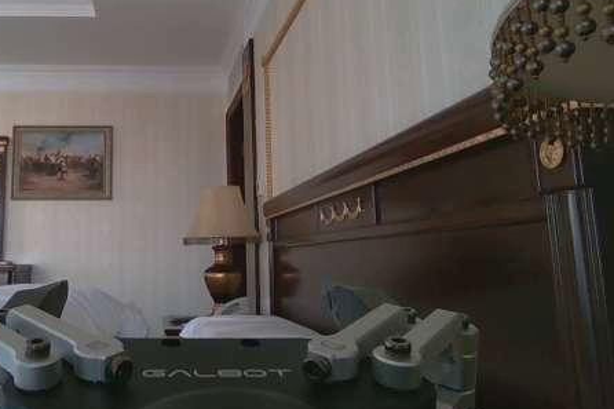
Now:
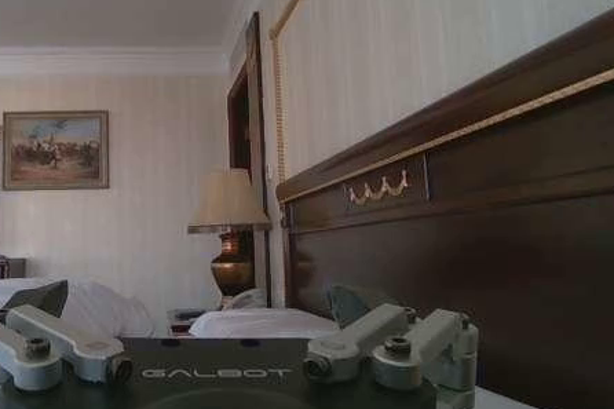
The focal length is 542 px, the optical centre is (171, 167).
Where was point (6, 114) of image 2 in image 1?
[16, 128]
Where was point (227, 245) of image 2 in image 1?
[220, 256]
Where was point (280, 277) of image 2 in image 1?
[266, 287]
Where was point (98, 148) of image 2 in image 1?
[102, 161]
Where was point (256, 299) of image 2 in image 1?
[244, 307]
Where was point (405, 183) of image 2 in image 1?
[360, 209]
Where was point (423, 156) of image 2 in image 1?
[372, 187]
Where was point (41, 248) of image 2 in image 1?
[47, 255]
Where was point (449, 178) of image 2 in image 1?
[390, 207]
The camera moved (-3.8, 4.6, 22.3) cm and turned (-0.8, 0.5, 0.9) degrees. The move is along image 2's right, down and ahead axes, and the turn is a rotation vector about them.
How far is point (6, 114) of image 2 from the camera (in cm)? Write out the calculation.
In image 1: (16, 128)
Lens distortion: small
With the camera's turn undone = (16, 128) rotated by (0.8, -0.5, -0.9) degrees = (10, 123)
Disparity in y = 123 - 114 = 9 px, too small to triangulate
Depth ≈ 410.3 cm
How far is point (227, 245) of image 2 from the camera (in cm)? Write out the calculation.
In image 1: (220, 256)
Lens distortion: small
With the camera's turn undone = (220, 256) rotated by (0.8, -0.5, -0.9) degrees = (216, 247)
Disparity in x = 216 - 227 = -11 px
Pixels from centre = 216 - 171 = 45 px
Depth = (focal length · move right - pixels from centre · move ahead) / disparity = (542 · (-3.8) - 45 · 22.3) / (-11) = (-2059.6 - 1003.5) / (-11) = -3063.1 / (-11) = 278.5 cm
